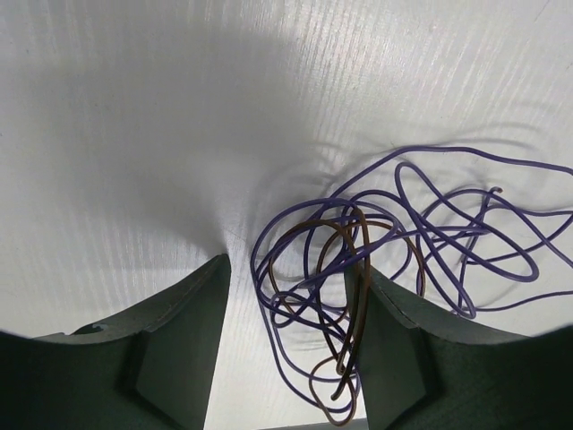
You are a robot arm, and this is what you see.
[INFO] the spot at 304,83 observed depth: 0.116m
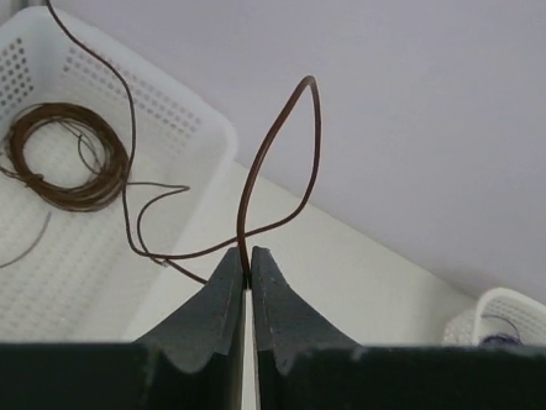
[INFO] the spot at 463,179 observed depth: 0.554m
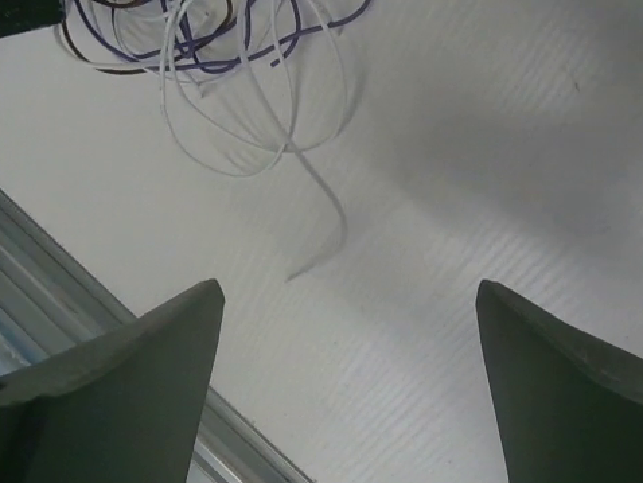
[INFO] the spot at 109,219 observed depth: 0.287m
